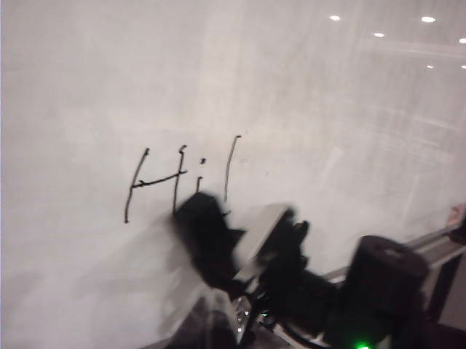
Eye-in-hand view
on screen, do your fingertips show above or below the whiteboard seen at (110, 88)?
below
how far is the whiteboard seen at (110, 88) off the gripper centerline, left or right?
left 10.5 cm
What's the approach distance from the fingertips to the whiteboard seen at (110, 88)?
approx. 22.4 cm
